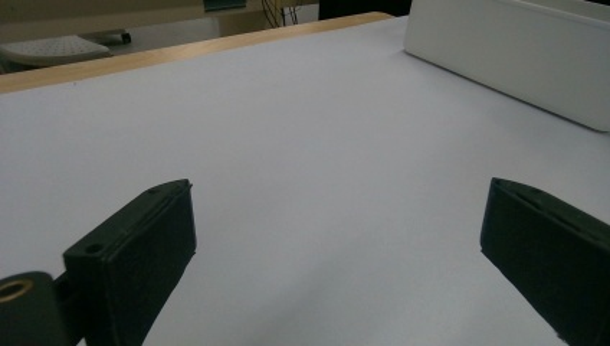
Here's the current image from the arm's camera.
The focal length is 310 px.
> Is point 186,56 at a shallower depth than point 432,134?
Nope
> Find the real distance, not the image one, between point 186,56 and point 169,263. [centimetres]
Roughly 39.7 cm.
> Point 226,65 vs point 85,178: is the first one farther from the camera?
Yep
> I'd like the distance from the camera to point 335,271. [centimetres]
Its depth is about 17.5 cm.
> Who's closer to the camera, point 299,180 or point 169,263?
Should be point 169,263.
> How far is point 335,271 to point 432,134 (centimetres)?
Best guess: 17.8 cm.
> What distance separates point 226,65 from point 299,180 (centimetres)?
Close to 20.8 cm.
